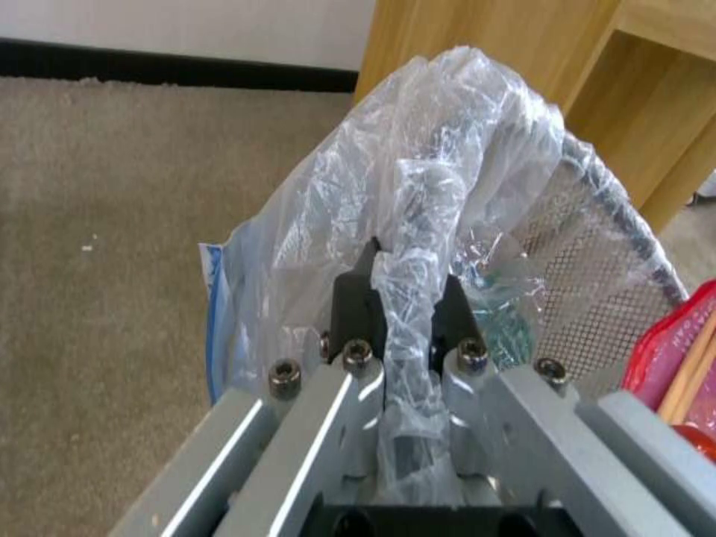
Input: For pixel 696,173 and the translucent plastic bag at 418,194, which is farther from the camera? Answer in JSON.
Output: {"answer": "pixel 696,173"}
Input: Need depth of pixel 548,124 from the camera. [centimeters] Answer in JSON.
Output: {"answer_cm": 15.4}
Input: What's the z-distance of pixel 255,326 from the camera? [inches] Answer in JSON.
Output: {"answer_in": 5.2}
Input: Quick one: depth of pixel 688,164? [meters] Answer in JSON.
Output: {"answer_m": 0.747}
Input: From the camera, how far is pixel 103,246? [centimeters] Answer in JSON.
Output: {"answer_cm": 51.0}
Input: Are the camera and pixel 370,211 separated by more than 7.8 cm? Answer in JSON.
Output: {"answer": true}
